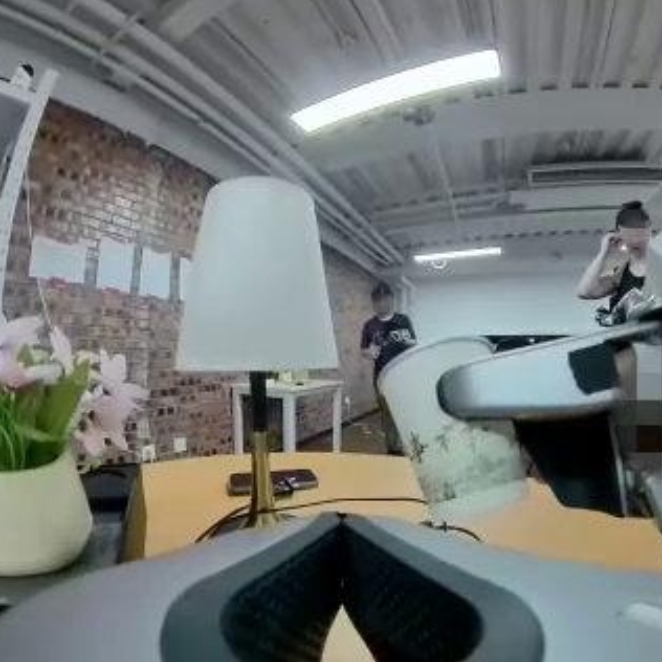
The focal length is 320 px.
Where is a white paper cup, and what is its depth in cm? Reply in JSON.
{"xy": [470, 466], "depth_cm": 13.4}
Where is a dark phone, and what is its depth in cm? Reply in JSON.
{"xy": [288, 480], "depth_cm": 48.3}
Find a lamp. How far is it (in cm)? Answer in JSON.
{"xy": [256, 311], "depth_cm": 23.7}
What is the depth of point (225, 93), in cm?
151.6
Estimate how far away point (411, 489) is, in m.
0.506
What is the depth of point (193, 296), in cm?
24.7
